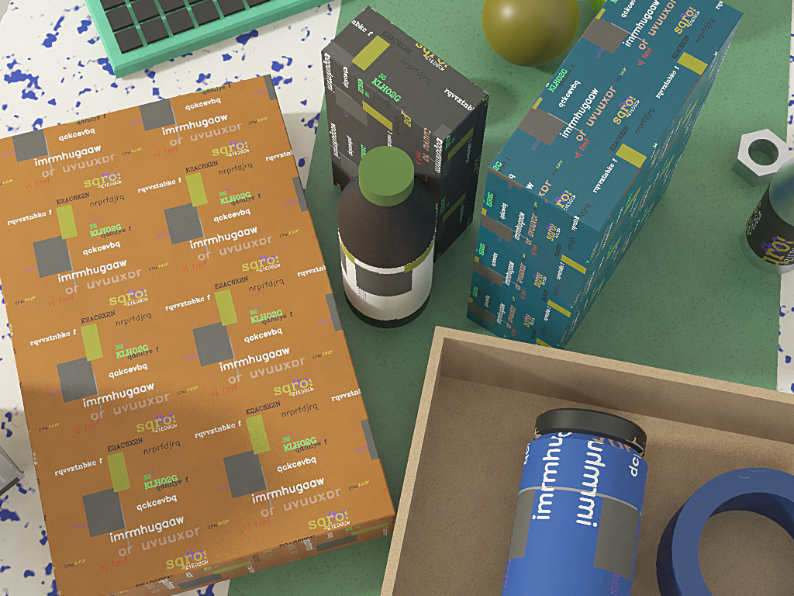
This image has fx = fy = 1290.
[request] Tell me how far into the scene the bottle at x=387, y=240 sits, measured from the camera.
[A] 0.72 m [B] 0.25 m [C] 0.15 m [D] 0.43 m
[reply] A
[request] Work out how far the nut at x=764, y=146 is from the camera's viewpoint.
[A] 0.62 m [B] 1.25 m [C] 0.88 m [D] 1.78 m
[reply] C
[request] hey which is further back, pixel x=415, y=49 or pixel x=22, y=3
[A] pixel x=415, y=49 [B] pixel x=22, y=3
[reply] B
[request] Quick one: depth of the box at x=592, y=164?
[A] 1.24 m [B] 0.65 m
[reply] B
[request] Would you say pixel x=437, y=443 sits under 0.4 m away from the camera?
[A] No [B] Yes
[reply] A
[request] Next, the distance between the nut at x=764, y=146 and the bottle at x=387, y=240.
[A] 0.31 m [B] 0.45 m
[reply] A
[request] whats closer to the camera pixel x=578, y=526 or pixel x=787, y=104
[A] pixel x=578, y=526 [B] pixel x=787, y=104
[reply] A
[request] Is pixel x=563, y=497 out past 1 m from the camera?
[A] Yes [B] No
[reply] B
